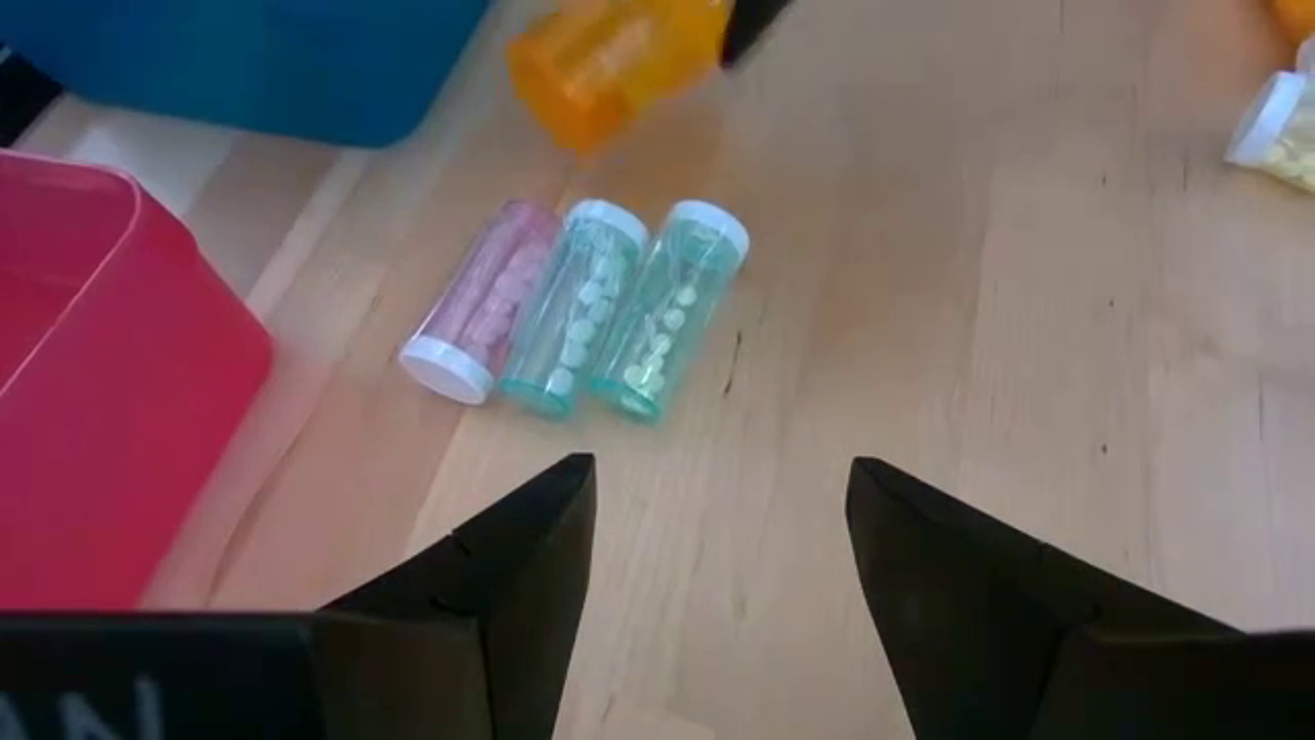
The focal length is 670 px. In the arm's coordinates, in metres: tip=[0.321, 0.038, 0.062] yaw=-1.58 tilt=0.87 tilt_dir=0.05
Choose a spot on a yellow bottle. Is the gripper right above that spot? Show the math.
Yellow bottle: at (609, 54)
Where the gripper would land: (725, 590)
Offset right in the image ~ -0.029 m
Offset up in the image ~ 0.151 m
Image right, in the arm's axes = (cos(yaw), sin(yaw)) = (cos(-1.58), sin(-1.58)) = (-0.009, -1.000)
Image up, in the arm's axes = (-sin(yaw), cos(yaw)) = (1.000, -0.009)
Move = offset right * image right + offset up * image up = -0.029 * (-0.009, -1.000) + 0.151 * (1.000, -0.009) = (0.151, 0.028) m
Target = tip + move = (0.321, 0.038) + (0.151, 0.028) = (0.472, 0.066) m
Length of the move = sqrt(0.151**2 + 0.028**2) = 0.154 m
Lined up (within 0.02 m)? 0.154 >= 0.02, so no
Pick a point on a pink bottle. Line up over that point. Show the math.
Pink bottle: at (455, 352)
Where the gripper would land: (725, 590)
Offset right in the image ~ -0.073 m
Offset up in the image ~ 0.060 m
Image right, in the arm's axes = (cos(yaw), sin(yaw)) = (cos(-1.58), sin(-1.58)) = (-0.009, -1.000)
Image up, in the arm's axes = (-sin(yaw), cos(yaw)) = (1.000, -0.009)
Move = offset right * image right + offset up * image up = -0.073 * (-0.009, -1.000) + 0.060 * (1.000, -0.009) = (0.061, 0.072) m
Target = tip + move = (0.321, 0.038) + (0.061, 0.072) = (0.382, 0.110) m
Length of the move = sqrt(0.061**2 + 0.072**2) = 0.094 m
Lined up to begin with (within 0.02 m)? 0.094 >= 0.02, so no
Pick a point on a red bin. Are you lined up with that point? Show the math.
Red bin: at (134, 342)
Where the gripper would land: (725, 590)
Offset right in the image ~ -0.144 m
Offset up in the image ~ 0.052 m
Image right, in the arm's axes = (cos(yaw), sin(yaw)) = (cos(-1.58), sin(-1.58)) = (-0.009, -1.000)
Image up, in the arm's axes = (-sin(yaw), cos(yaw)) = (1.000, -0.009)
Move = offset right * image right + offset up * image up = -0.144 * (-0.009, -1.000) + 0.052 * (1.000, -0.009) = (0.053, 0.144) m
Target = tip + move = (0.321, 0.038) + (0.053, 0.144) = (0.374, 0.182) m
Length of the move = sqrt(0.053**2 + 0.144**2) = 0.153 m
Lined up (within 0.02 m)? 0.153 >= 0.02, so no
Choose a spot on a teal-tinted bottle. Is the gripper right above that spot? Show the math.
Teal-tinted bottle: at (701, 247)
Where the gripper would land: (725, 590)
Offset right in the image ~ -0.003 m
Offset up in the image ~ 0.093 m
Image right, in the arm's axes = (cos(yaw), sin(yaw)) = (cos(-1.58), sin(-1.58)) = (-0.009, -1.000)
Image up, in the arm's axes = (-sin(yaw), cos(yaw)) = (1.000, -0.009)
Move = offset right * image right + offset up * image up = -0.003 * (-0.009, -1.000) + 0.093 * (1.000, -0.009) = (0.093, 0.002) m
Target = tip + move = (0.321, 0.038) + (0.093, 0.002) = (0.414, 0.040) m
Length of the move = sqrt(0.093**2 + 0.002**2) = 0.093 m
Lined up (within 0.02 m)? 0.093 >= 0.02, so no
